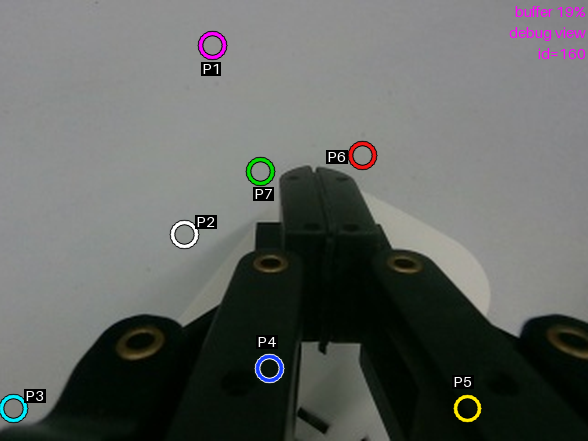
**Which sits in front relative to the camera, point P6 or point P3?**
Point P3

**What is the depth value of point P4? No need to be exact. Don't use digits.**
Five centimetres

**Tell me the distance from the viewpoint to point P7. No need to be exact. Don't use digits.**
Seventeen centimetres

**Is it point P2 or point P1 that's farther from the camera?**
Point P1

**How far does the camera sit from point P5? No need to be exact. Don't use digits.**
Five centimetres

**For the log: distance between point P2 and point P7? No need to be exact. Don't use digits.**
Four centimetres

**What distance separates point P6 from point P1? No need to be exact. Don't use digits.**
Eleven centimetres

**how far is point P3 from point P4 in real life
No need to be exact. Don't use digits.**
Ten centimetres

